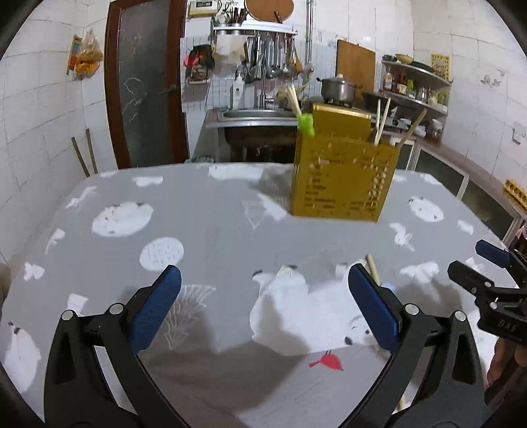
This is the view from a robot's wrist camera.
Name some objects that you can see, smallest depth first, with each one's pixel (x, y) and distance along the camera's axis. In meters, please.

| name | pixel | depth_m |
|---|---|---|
| wooden stick | [372, 267] | 0.222 |
| green plastic object | [305, 124] | 0.231 |
| metal sink | [219, 118] | 0.972 |
| silver cooking pot | [336, 88] | 1.078 |
| metal ladle | [274, 71] | 1.177 |
| metal ladle | [288, 70] | 1.206 |
| wooden cutting board | [356, 64] | 1.282 |

